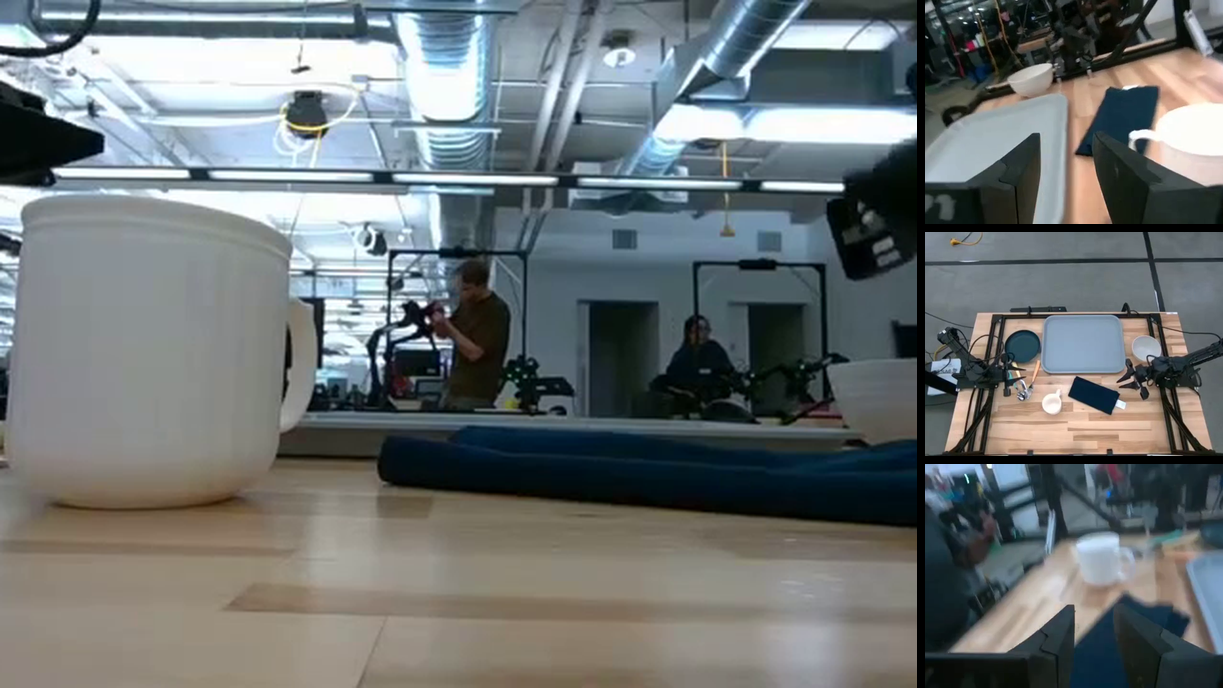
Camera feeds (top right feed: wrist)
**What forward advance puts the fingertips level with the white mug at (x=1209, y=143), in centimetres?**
Roughly 7.3 cm.

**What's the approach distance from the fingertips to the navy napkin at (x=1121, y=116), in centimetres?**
Roughly 30.3 cm.

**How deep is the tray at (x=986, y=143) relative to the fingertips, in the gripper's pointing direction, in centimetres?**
35.6 cm ahead.

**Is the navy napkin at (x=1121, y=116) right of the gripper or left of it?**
Confirmed: right.

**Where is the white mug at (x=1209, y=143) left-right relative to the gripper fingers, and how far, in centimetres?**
Approximately 13.2 cm to the right.

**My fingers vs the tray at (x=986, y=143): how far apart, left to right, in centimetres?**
Something like 15.7 cm to the left.

